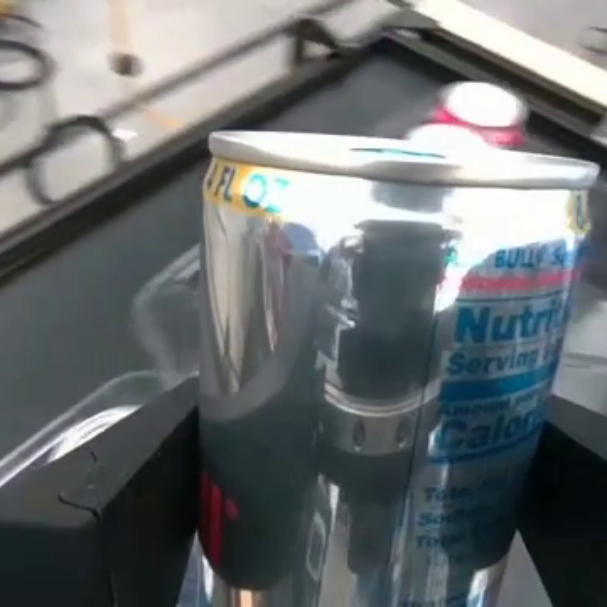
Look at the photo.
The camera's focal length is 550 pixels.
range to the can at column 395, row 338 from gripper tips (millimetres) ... 45
